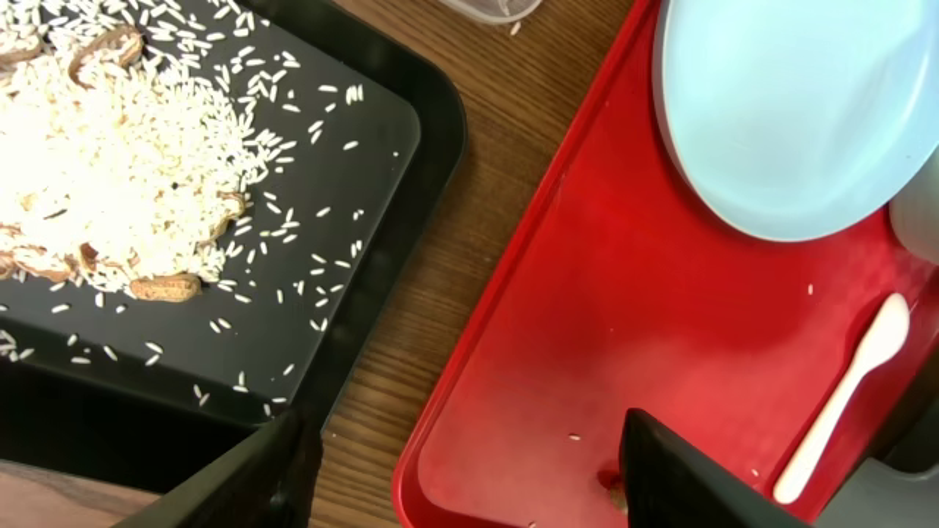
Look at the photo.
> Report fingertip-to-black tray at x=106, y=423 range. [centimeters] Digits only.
17.6
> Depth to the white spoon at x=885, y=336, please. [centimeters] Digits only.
30.4
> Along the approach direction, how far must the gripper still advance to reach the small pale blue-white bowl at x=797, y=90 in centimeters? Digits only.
18.8
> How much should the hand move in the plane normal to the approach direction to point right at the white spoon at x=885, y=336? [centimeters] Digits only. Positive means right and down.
+26.9, +10.3
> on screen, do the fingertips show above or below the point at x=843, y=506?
above
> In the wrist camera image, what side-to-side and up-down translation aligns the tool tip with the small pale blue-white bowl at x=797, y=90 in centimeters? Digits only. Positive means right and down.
+16.9, -4.7
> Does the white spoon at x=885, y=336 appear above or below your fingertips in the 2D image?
above
